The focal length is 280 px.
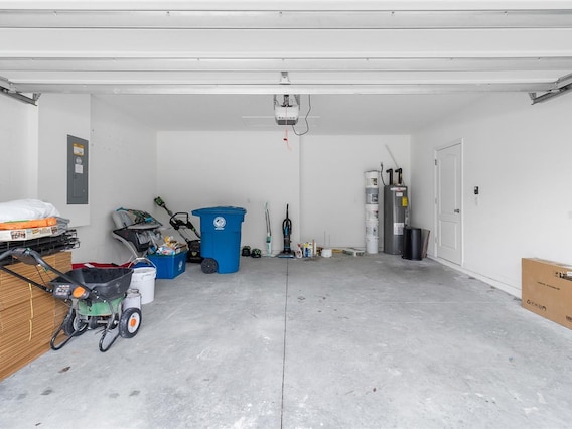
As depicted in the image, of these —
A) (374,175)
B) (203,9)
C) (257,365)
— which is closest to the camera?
(203,9)

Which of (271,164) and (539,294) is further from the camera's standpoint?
(271,164)

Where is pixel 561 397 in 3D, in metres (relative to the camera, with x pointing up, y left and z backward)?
(-1.09, -1.64, -1.68)

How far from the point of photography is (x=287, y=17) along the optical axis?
158 centimetres

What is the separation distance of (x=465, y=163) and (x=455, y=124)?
734mm

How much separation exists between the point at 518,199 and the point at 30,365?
499cm

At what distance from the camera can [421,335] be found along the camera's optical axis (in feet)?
7.82

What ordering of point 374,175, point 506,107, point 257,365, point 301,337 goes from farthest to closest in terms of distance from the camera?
1. point 374,175
2. point 506,107
3. point 301,337
4. point 257,365

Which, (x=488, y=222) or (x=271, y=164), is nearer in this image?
(x=488, y=222)

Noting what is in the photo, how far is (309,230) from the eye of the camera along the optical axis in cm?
632

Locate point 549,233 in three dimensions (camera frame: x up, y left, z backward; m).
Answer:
(-0.20, -2.80, -2.99)

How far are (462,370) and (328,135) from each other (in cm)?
512

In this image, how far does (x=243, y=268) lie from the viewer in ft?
15.6

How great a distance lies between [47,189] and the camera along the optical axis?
3066 mm

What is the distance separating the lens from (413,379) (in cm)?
181

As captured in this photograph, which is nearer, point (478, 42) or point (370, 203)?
point (478, 42)

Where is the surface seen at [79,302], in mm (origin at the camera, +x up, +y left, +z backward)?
(-693, 1629, -2149)

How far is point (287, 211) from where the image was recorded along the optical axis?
6.00m

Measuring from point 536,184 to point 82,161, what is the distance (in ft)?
18.1

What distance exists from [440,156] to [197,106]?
4.28 metres

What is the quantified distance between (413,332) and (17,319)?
303 cm

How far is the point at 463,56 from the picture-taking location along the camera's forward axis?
2.11 metres

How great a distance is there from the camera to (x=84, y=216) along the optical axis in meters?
3.62
